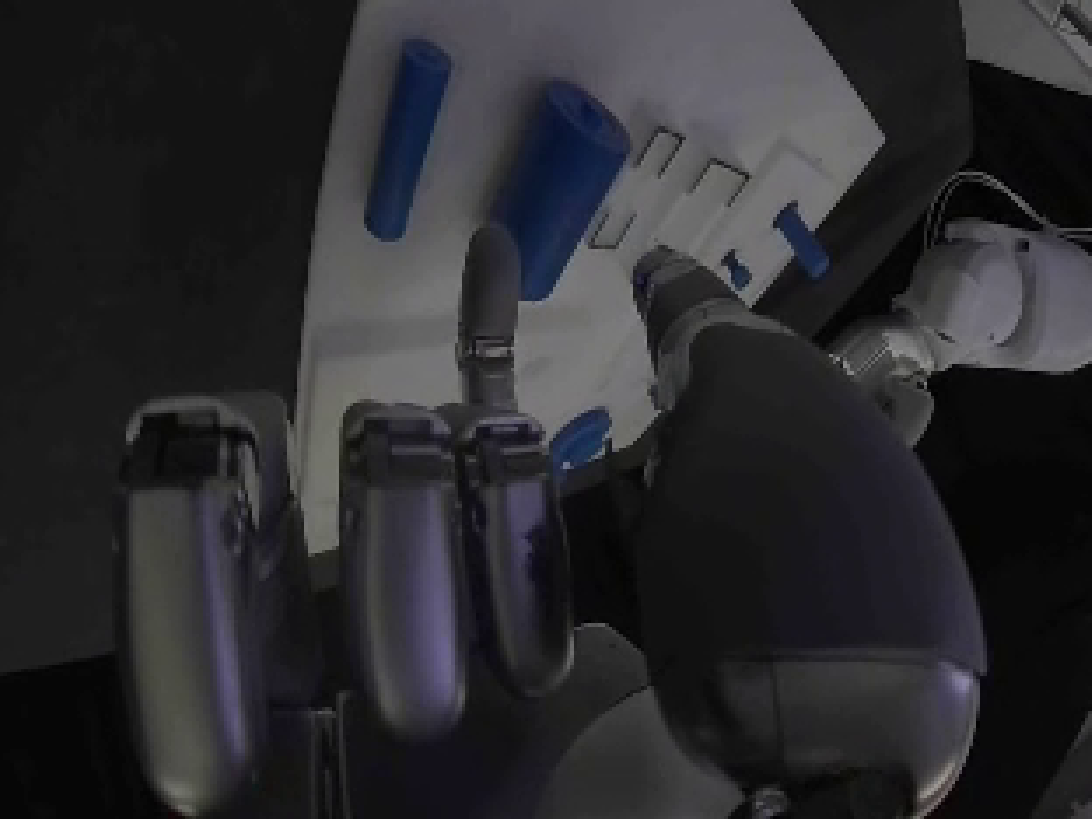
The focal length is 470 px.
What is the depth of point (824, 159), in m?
0.291
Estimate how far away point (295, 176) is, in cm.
12.4
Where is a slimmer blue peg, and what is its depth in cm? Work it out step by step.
Pixel: (407, 138)
Edges: (381, 240), (430, 43)
Span in pixels = √((430 - 381)² + (240 - 43)²) = 203 px
Actual span ≈ 5.0 cm
Depth = focal length · actual span / span in pixels = 470 · 5.0 / 203 = 11.6 cm
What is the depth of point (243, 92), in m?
0.099
